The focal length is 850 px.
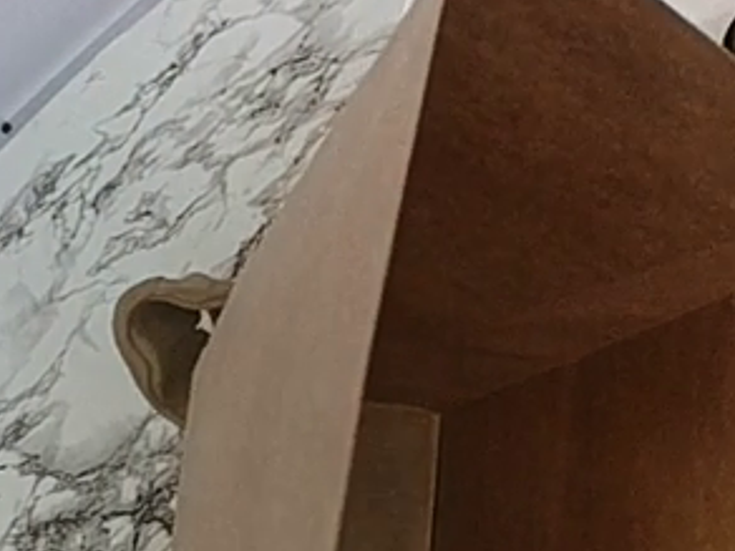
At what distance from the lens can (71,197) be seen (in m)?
0.553

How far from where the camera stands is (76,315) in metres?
0.511

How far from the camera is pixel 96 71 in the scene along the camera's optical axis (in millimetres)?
596

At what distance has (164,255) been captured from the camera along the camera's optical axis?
508 millimetres

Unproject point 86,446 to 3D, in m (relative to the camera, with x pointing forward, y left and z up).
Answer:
(0.471, 0.164, -0.099)

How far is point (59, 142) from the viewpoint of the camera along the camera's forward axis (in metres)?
0.580

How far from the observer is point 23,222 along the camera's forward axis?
559mm

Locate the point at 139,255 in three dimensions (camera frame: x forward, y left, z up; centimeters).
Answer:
(51.4, 14.0, 1.4)

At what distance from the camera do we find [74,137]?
0.576 meters

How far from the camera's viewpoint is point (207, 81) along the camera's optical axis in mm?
555

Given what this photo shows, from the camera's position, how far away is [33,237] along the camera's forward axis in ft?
1.805

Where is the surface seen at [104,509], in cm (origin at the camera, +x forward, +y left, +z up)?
(45.1, 14.9, -13.1)
